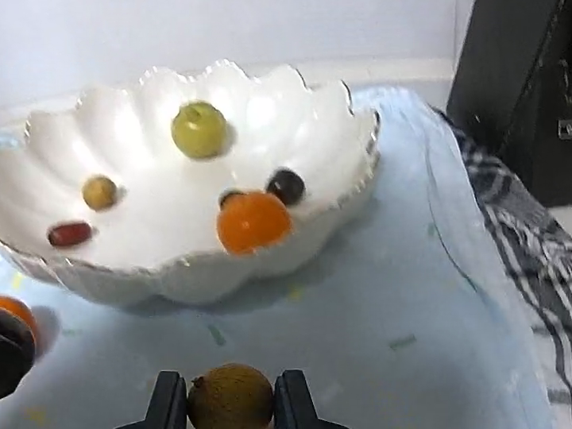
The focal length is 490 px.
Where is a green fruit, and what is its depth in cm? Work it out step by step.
Position in the image: (197, 129)
Edge pixels: (178, 109), (222, 153)
Size in pixels = sqrt((222 - 178)^2 + (153 - 109)^2) = 62 px
True size: about 5.2 cm
Distance = focal length * true size / size in pixels = 490 * 5.2 / 62 = 41.1 cm
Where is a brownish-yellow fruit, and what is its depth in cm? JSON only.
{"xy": [231, 402], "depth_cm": 11.8}
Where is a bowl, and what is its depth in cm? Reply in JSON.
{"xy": [334, 152], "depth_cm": 34.0}
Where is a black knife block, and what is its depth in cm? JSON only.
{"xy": [548, 56], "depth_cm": 26.5}
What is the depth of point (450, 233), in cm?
31.5
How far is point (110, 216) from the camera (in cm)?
36.6
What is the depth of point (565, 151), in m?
0.304
